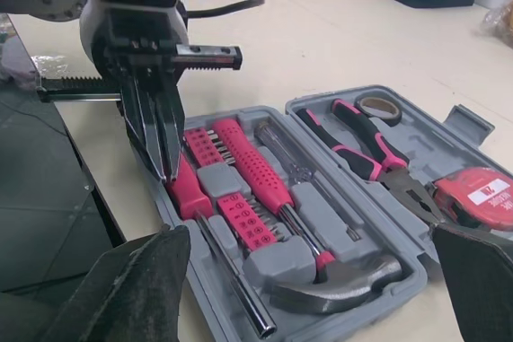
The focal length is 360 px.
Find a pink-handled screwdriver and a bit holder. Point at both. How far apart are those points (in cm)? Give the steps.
Pink-handled screwdriver: at (187, 193), depth ≈ 21.8 cm
Bit holder: at (239, 215), depth ≈ 21.8 cm
Difference across the image ≈ 3.5 cm
Depth difference = 21.8 − 21.8 = 0.0 cm
Straight-line distance = √(difference across the image² + depth difference²) = √(3.5² + 0.0²) = 3.5 cm
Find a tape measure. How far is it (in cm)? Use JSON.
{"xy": [481, 197], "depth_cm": 24.0}
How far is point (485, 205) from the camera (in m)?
0.235
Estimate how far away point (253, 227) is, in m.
0.213
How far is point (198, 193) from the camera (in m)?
0.218
